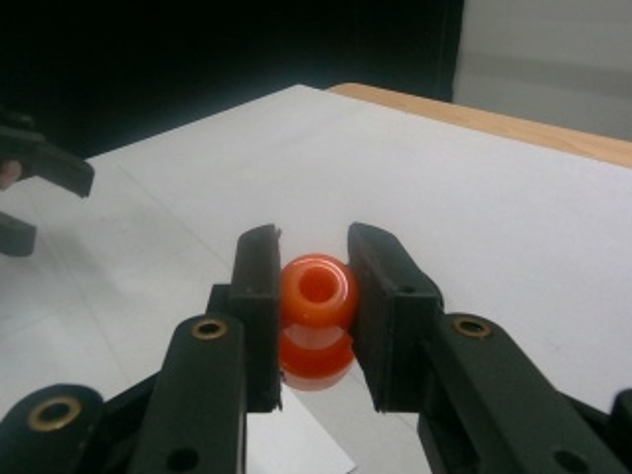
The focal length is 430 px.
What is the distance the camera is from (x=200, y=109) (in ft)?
2.446

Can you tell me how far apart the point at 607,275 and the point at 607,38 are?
1.386 m

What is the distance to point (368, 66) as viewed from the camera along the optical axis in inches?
42.91

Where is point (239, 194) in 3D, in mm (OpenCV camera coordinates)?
(-68, -38, 379)

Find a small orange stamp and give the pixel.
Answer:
(316, 297)

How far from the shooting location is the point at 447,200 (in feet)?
1.136

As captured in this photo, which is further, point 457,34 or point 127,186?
point 457,34

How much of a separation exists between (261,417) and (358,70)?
1009 mm

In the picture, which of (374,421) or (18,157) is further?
(18,157)

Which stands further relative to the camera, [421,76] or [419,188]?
[421,76]

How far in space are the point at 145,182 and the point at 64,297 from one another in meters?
0.161

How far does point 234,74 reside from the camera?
0.784 meters

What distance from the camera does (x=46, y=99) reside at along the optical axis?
0.568 metres

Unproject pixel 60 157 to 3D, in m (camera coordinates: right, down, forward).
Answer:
(-0.175, -0.055, 0.278)

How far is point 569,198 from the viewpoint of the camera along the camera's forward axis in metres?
0.337

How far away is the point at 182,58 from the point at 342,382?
652 mm

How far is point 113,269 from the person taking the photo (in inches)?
11.96

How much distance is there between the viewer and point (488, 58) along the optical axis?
5.115ft
